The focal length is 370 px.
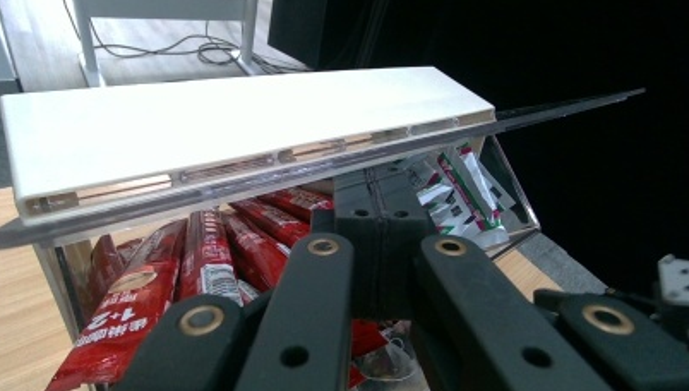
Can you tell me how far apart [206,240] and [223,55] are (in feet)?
7.26

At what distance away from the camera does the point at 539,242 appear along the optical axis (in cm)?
153.6

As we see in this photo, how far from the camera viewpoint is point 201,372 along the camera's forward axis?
0.05 meters

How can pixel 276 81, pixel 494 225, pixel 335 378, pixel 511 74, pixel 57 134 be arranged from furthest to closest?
pixel 511 74, pixel 494 225, pixel 276 81, pixel 57 134, pixel 335 378

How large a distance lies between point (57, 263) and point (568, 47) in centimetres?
123.3

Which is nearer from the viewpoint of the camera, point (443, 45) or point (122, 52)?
point (443, 45)

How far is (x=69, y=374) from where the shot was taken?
0.09 meters

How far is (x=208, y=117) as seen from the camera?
176 mm

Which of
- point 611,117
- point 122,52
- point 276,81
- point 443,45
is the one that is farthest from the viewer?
point 122,52

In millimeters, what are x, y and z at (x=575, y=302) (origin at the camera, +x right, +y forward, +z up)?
(38, 61, -18)

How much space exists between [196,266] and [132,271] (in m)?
0.02

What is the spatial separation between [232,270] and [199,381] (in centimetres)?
9.7

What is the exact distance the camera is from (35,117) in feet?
0.48

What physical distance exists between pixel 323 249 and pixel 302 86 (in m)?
0.16

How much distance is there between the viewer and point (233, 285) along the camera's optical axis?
13.0 centimetres

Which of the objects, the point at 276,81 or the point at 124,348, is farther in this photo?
the point at 276,81

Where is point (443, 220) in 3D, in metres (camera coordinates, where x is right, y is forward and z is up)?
(0.063, 0.240, -0.016)

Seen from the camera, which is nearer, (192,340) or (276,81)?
(192,340)

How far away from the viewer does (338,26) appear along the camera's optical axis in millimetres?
1666

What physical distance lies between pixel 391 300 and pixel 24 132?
150 mm

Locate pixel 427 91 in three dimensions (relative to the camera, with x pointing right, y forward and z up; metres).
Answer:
(0.059, 0.264, 0.073)

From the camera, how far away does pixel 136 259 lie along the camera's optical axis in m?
0.16

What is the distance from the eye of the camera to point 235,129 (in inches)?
6.81
